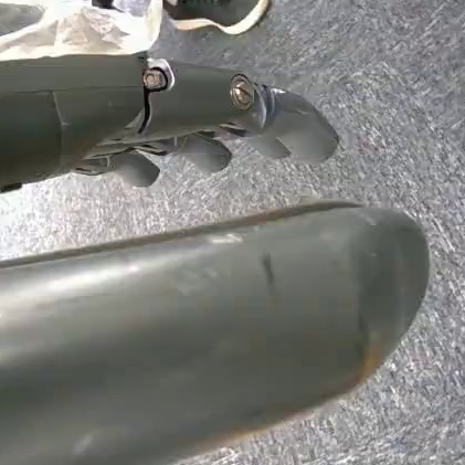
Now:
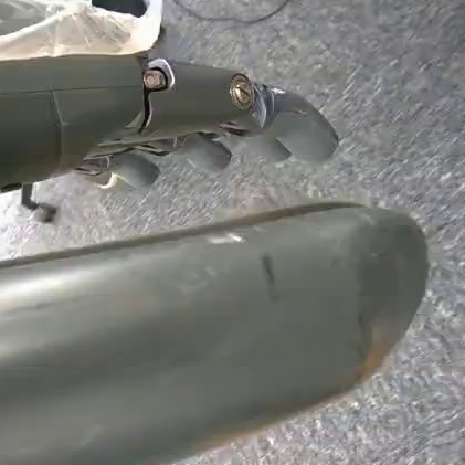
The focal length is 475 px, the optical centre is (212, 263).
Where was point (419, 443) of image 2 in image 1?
[456, 413]
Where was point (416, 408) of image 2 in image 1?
[459, 378]
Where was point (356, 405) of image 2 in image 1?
[393, 367]
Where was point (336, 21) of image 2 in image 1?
out of view
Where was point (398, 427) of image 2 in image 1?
[435, 395]
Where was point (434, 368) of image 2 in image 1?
out of view
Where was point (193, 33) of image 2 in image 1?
out of view
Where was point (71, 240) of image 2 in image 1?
hidden
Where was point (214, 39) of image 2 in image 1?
out of view
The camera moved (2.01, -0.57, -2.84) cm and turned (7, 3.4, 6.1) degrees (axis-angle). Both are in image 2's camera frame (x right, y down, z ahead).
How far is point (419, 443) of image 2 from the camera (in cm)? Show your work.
In image 1: (456, 413)
Lens distortion: small
Without the rotation = (456, 413) rotated by (-7, -3.4, -6.1) degrees = (449, 448)
Disparity in x = 449 - 419 = 30 px
Pixels from centre = 449 - 212 = 237 px
Depth = (focal length * move right - pixels from centre * move ahead) / disparity = (475 * 2.01 - 237 * (-2.84)) / 30 = (954.75 - (-673.08)) / 30 = 1627.83 / 30 = 54.3 cm
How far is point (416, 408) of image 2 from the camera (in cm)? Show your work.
In image 1: (459, 378)
Lens distortion: small
Without the rotation = (459, 378) rotated by (-7, -3.4, -6.1) degrees = (446, 411)
Disparity in x = 446 - 416 = 30 px
Pixels from centre = 446 - 212 = 234 px
Depth = (focal length * move right - pixels from centre * move ahead) / disparity = (475 * 2.01 - 234 * (-2.84)) / 30 = (954.75 - (-664.56)) / 30 = 1619.31 / 30 = 54.0 cm
